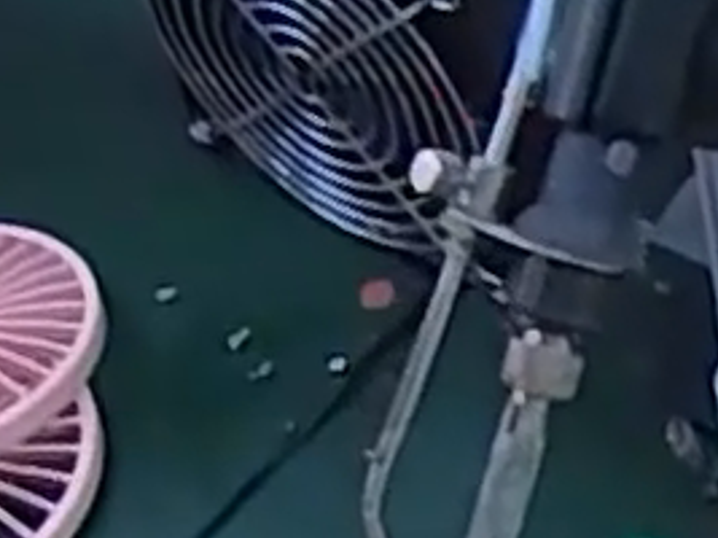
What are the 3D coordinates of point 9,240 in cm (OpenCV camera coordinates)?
(-9.4, -0.8, 50.2)

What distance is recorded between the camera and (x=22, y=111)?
22.86 inches

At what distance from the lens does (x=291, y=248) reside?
0.509 meters

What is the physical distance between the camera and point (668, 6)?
0.955ft

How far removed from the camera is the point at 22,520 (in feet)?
1.482

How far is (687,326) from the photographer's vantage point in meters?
0.436

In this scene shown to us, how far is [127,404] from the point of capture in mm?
489

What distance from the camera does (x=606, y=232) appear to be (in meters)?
0.302

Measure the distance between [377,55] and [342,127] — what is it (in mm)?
41

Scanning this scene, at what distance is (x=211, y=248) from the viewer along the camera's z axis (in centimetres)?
51.7

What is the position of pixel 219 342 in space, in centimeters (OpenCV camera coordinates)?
(-3.7, 2.0, 49.6)

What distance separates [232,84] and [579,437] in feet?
0.428

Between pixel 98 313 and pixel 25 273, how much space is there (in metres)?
0.025

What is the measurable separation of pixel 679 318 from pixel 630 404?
0.028 meters

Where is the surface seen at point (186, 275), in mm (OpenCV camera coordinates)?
(-47, 2, 511)

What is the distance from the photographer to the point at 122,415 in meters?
0.486

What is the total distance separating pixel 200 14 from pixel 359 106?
51 mm

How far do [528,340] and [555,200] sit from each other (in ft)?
0.081
